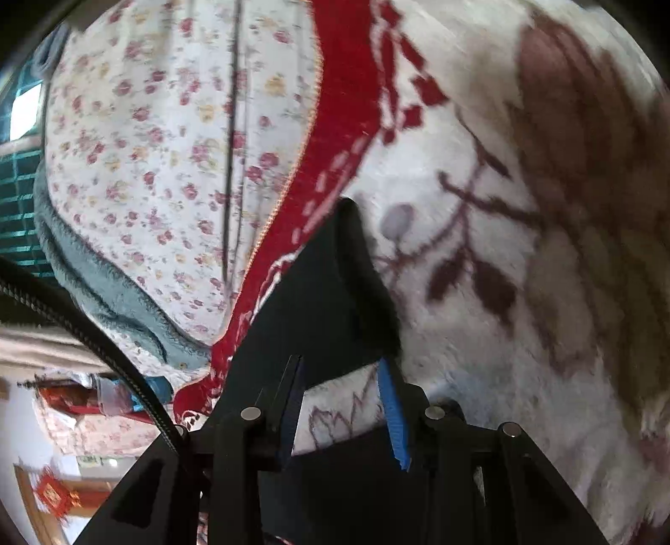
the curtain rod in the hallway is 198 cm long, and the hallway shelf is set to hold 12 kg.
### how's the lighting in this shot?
it's fairly dim and shadowy, with a bright patch at the upper left.

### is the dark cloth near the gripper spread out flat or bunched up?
partly raised and folded

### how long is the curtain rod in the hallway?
the curtain rod is 198 cm long.

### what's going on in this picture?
a black gripper is down at a piece of dark fabric lying on a fuzzy floral blanket, with a cluttered room tilted sideways in the background.

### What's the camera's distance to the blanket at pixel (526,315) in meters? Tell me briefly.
0.084 meters.

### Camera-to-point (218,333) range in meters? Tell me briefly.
It's 0.555 meters away.

